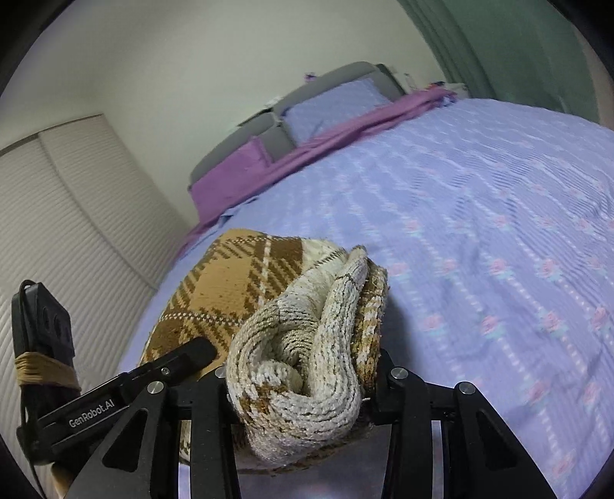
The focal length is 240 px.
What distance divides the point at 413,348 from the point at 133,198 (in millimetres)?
2154

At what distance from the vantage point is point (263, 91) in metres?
1.450

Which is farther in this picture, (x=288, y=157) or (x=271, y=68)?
(x=271, y=68)

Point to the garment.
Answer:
[307,369]

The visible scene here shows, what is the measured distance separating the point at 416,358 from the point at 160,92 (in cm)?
239.1

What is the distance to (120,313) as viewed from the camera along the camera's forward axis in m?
1.101

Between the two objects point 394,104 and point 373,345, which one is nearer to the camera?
point 373,345

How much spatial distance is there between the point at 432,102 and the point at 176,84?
76.81 inches

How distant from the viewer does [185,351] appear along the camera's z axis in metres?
0.110

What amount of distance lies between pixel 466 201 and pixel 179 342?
1.017 feet

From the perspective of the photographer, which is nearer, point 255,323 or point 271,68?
point 255,323

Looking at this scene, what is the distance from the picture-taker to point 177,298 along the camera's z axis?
14.1cm

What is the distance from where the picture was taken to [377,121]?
2.319 feet

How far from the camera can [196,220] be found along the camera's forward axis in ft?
6.691

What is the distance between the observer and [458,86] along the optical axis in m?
1.110

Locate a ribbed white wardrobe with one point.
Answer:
(69, 230)

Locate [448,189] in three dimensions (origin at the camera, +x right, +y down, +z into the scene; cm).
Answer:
(18.7, -9.9, 26.3)

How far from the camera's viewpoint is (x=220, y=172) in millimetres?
1481

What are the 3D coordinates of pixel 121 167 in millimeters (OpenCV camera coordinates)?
(-1649, -852, 1472)
